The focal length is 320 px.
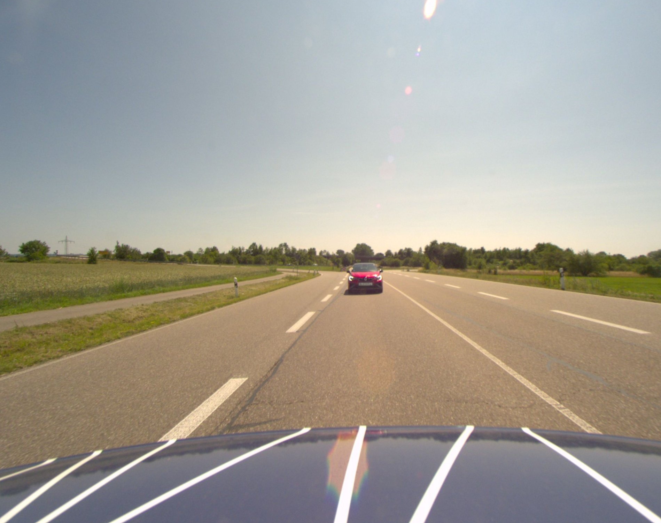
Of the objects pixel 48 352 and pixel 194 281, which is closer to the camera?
pixel 48 352

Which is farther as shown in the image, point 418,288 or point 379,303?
point 418,288

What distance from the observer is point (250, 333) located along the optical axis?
8156 mm

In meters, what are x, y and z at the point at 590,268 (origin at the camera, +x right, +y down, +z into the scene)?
(58.76, 1.58, 65.40)

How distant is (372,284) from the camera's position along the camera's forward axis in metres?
17.7

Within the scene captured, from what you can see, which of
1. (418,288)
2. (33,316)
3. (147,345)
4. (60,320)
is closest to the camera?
(147,345)

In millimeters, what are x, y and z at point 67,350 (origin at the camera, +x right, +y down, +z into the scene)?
(-5708, 1960, 7618)

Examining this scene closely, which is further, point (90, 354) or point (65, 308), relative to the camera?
point (65, 308)

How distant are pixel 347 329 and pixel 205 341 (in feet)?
10.8

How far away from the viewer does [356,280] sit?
1607 cm

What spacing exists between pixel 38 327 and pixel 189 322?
4139mm

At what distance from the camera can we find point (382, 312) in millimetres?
10317

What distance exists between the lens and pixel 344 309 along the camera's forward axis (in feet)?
37.9

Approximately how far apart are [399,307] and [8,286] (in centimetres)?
1963

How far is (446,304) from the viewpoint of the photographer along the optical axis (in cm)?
1151

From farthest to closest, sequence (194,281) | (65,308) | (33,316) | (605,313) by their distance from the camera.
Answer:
(194,281)
(65,308)
(33,316)
(605,313)

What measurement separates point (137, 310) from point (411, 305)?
1026 cm

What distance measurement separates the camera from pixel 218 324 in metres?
9.82

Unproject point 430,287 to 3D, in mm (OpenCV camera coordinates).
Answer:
(6296, 1603, 19026)

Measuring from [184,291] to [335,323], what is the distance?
1669 centimetres

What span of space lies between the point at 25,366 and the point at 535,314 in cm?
1174

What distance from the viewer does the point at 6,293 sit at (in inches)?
632

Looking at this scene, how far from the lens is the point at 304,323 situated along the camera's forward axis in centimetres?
912
